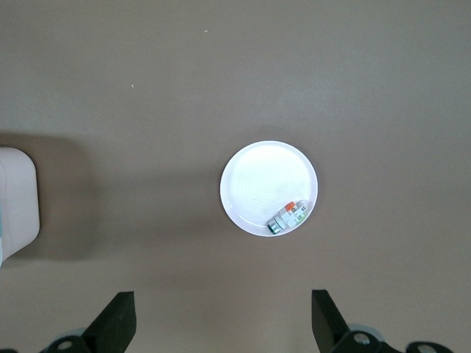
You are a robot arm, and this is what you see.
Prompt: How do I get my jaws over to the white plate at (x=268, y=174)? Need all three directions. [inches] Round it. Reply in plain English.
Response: Looks like 2 inches to the right, 1 inch up and 16 inches forward.

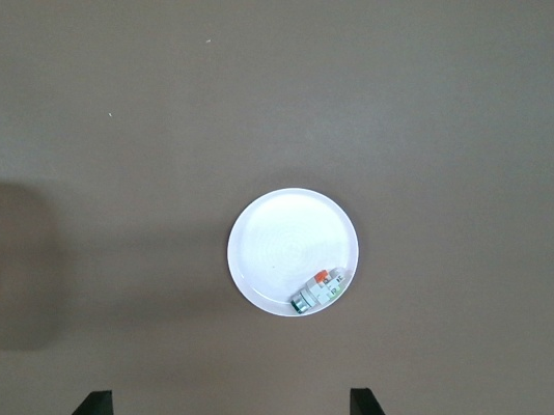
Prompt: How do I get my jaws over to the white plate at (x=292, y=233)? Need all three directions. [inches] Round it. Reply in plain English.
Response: Looks like 2 inches to the right, 1 inch up and 16 inches forward.

